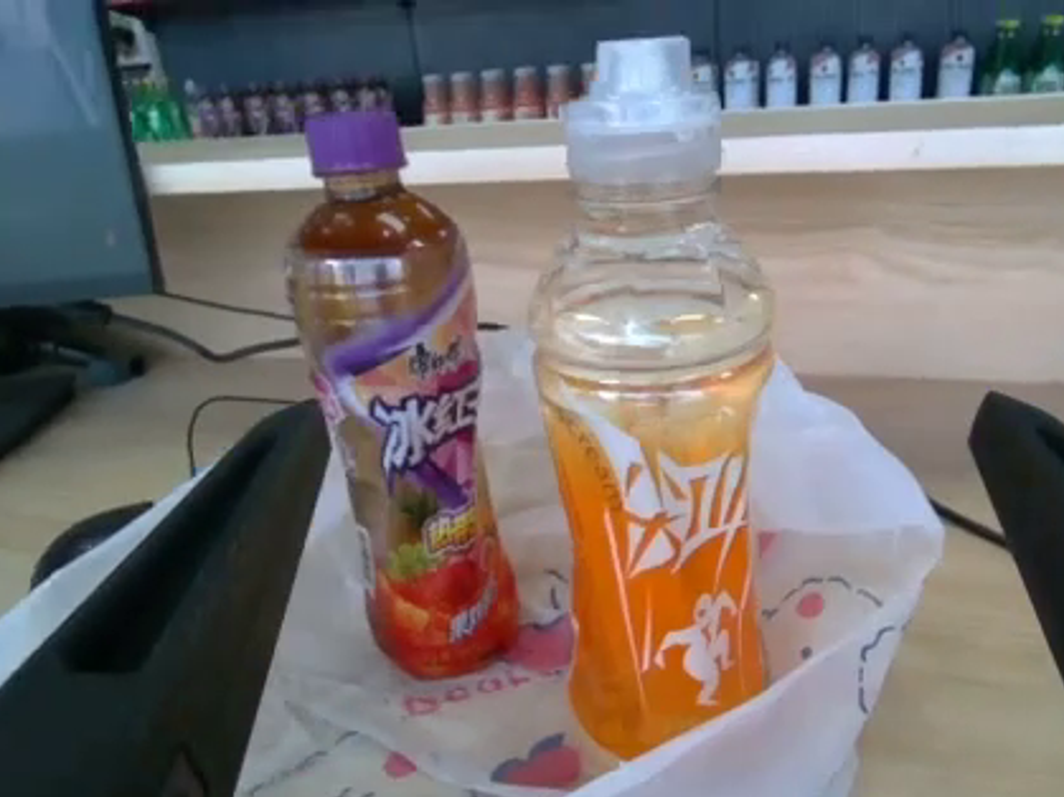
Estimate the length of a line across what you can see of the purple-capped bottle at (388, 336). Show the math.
Actual size ≈ 21.3 cm
Opposite edges: (351, 113), (445, 676)
Size in the image = √((445 - 351)² + (676 - 113)²) = 571 px
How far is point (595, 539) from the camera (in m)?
0.246
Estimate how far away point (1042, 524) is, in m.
0.103
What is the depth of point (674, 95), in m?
0.196
